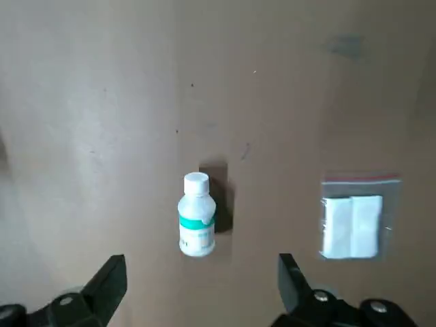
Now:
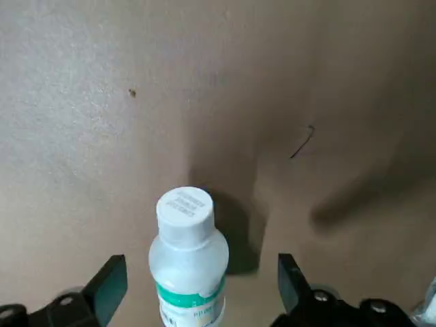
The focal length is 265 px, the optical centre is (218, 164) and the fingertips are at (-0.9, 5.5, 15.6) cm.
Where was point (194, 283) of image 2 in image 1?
[198, 213]
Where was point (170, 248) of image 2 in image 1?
[188, 195]
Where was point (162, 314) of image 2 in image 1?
[180, 241]
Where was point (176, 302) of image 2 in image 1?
[189, 226]
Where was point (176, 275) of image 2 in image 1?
[190, 209]
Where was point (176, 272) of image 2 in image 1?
[190, 207]
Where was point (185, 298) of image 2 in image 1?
[194, 222]
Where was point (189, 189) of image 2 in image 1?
[198, 171]
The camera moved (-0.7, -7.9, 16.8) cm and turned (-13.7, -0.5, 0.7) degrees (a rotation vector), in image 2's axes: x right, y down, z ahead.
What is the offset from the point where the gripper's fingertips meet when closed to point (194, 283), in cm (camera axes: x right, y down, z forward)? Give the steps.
In image 1: (198, 213)
Lens distortion: small
Corrected for the turn = (198, 213) rotated by (13.7, 0.5, -0.7) degrees = (201, 149)
Shift in y = 149 - 283 = -134 px
Pixels from centre = 149 - 164 = -15 px
Depth = (focal length × move down - pixels from centre × move ahead) / shift = (265 × (-7.9) - (-15) × 16.8) / (-134) = (-2093.5 - (-252)) / (-134) = -1841.5 / (-134) = 13.7 cm
Right of the camera = (x - centre x) × depth / focal length = (194 - 218) × 13.7 / 265 = -1.2 cm
Down from the camera = (y - centre y) × depth / focal length = (283 - 164) × 13.7 / 265 = 6.2 cm
Offset = (right, down, depth) - fingertips = (-1.2, 6.2, 13.7) - (-0.9, 5.5, 15.6) = (-0.3, 0.7, -1.9) cm
Between the fingers? yes
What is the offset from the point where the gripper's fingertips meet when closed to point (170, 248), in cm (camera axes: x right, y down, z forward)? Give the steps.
In image 1: (188, 195)
Lens distortion: small
Corrected for the turn = (188, 195) rotated by (13.7, 0.5, -0.7) degrees = (190, 132)
Shift in y = 132 - 248 = -116 px
Pixels from centre = 132 - 164 = -32 px
Depth = (focal length × move down - pixels from centre × move ahead) / shift = (265 × (-7.9) - (-32) × 16.8) / (-116) = (-2093.5 - (-537.6)) / (-116) = -1555.9 / (-116) = 13.4 cm
Right of the camera = (x - centre x) × depth / focal length = (170 - 218) × 13.4 / 265 = -2.4 cm
Down from the camera = (y - centre y) × depth / focal length = (248 - 164) × 13.4 / 265 = 4.2 cm
Offset = (right, down, depth) - fingertips = (-2.4, 4.2, 13.4) - (-0.9, 5.5, 15.6) = (-1.5, -1.3, -2.2) cm
Between the fingers? maybe
